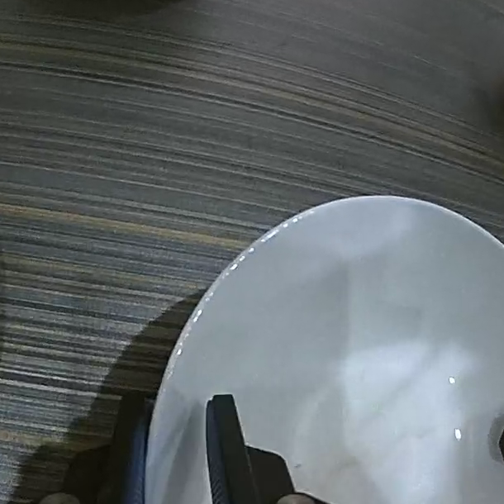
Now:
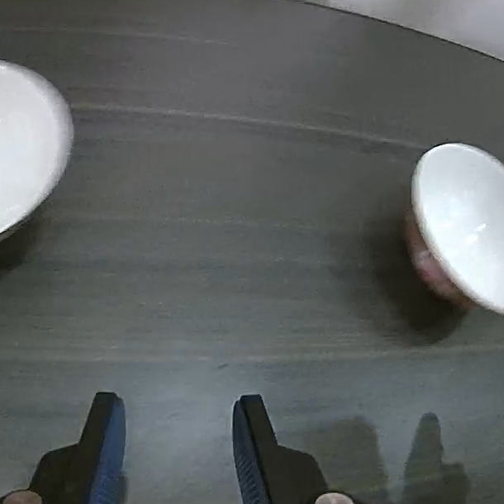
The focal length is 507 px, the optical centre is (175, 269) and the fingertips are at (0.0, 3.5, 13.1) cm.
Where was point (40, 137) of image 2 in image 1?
out of view
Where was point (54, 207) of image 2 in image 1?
out of view
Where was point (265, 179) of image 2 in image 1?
[404, 0]
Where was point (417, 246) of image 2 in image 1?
out of view
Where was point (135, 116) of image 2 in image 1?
out of view
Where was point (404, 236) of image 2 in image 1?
out of view
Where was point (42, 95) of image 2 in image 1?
out of view
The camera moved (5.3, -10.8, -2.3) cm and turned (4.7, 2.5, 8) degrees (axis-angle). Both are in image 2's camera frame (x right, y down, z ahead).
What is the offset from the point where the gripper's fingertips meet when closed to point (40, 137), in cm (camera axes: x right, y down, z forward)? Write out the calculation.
In image 1: out of view, so can't triangulate
Depth ≈ 23.0 cm
Right of the camera ≈ -6.4 cm
Down from the camera ≈ -6.3 cm
From the fingertips = (right, down, depth) - fingertips = (-6.4, -6.3, 23.0) - (0.0, 3.5, 13.1) = (-6.4, -9.8, 9.9) cm
Would the fingertips close on that exact spot? no
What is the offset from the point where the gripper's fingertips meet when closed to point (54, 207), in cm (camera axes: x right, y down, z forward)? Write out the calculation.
In image 1: out of view, so can't triangulate
Depth ≈ 26.8 cm
Right of the camera ≈ -6.5 cm
Down from the camera ≈ -3.4 cm
From the fingertips = (right, down, depth) - fingertips = (-6.5, -3.4, 26.8) - (0.0, 3.5, 13.1) = (-6.5, -6.9, 13.7) cm
Would the fingertips close on that exact spot? no
